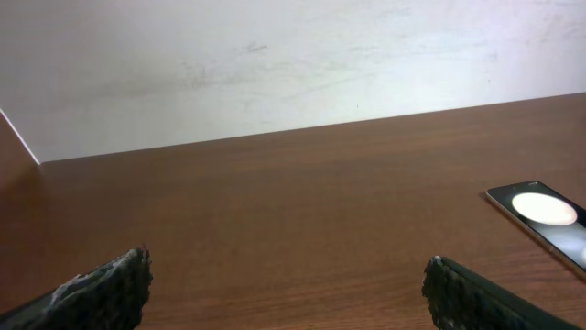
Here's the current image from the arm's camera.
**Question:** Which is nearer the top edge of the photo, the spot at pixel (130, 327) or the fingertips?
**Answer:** the fingertips

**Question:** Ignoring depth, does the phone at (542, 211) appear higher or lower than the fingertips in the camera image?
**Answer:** higher

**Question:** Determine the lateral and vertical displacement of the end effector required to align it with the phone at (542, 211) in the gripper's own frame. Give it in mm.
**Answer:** 277 mm to the right / 118 mm down

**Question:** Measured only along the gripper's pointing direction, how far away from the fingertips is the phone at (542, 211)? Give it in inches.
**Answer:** 8.0 in

